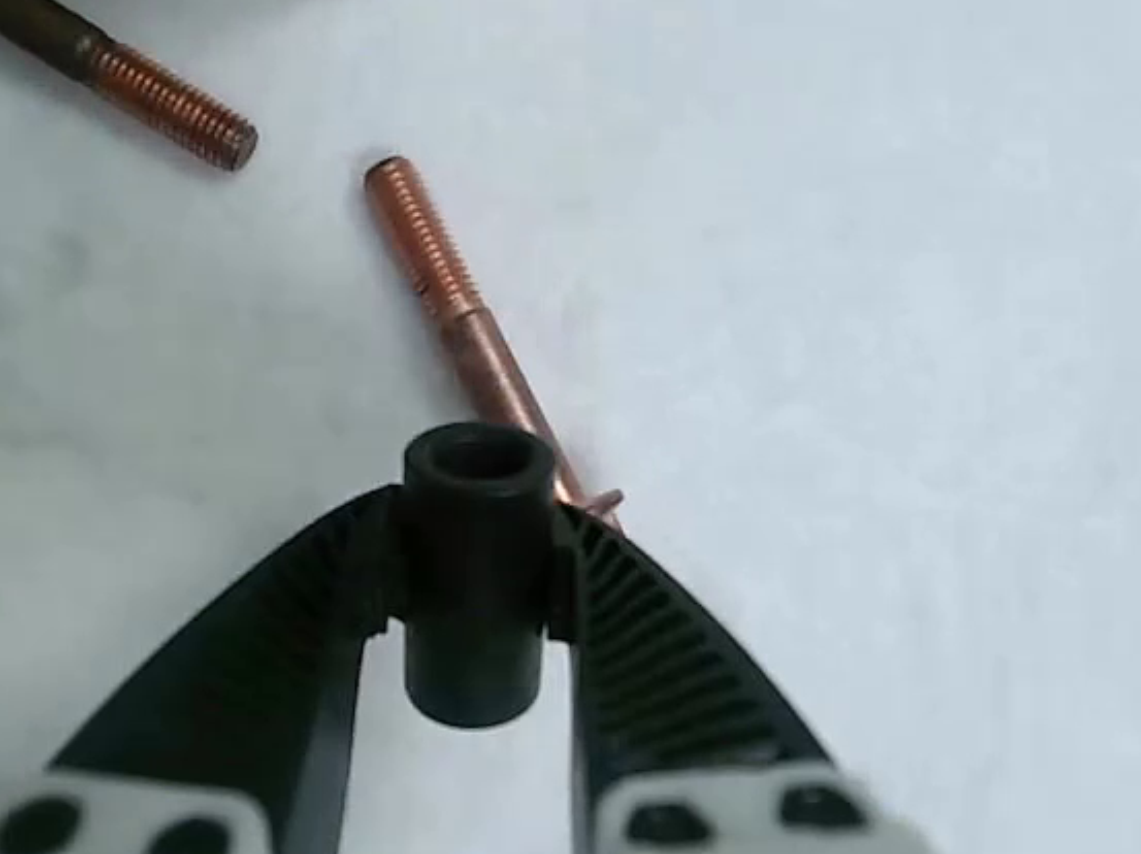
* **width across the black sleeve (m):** 0.019
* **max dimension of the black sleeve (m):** 0.042
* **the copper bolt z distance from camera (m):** 0.154
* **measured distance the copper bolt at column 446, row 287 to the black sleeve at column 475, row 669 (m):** 0.062
